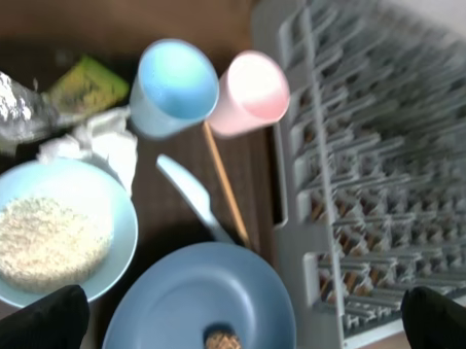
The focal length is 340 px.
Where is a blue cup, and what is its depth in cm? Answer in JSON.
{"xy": [174, 98], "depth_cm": 33.2}
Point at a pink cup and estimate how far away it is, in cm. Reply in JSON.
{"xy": [253, 96], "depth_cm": 38.1}
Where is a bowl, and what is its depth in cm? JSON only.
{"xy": [68, 180], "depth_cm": 28.3}
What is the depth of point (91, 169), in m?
0.280
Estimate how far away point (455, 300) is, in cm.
57.8
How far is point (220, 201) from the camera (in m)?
0.391
